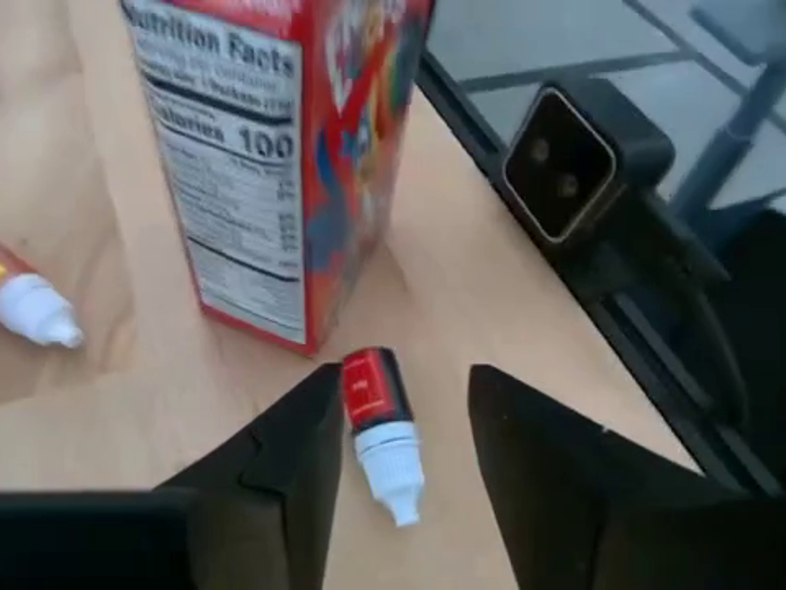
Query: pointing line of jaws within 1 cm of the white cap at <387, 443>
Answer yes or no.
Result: No.
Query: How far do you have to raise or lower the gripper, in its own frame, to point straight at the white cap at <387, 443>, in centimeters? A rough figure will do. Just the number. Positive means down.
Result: 3
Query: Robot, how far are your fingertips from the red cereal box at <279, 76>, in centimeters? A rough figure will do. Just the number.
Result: 6
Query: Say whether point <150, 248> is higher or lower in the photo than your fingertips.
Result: Higher.
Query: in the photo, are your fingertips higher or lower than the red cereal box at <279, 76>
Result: Lower.
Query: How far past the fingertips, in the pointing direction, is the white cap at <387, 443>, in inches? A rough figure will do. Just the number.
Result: 1
